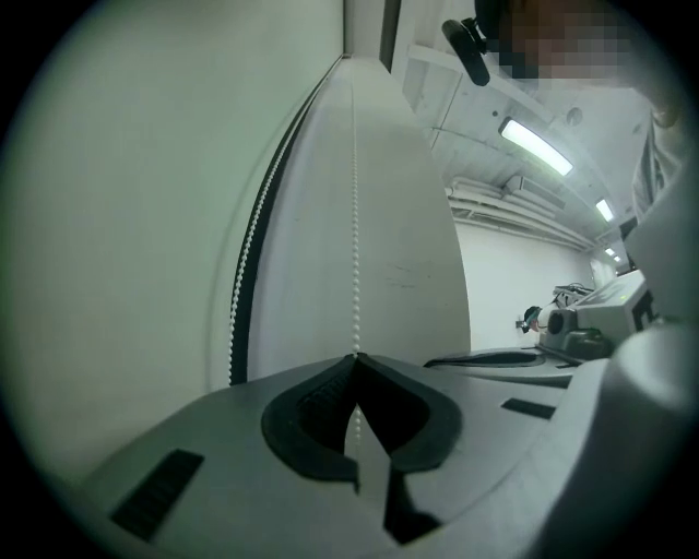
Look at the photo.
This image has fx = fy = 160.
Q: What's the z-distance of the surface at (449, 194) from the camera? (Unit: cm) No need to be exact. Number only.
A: 148
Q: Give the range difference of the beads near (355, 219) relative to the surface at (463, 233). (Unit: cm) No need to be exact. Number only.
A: -173
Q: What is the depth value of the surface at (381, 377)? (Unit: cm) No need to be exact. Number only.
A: 8
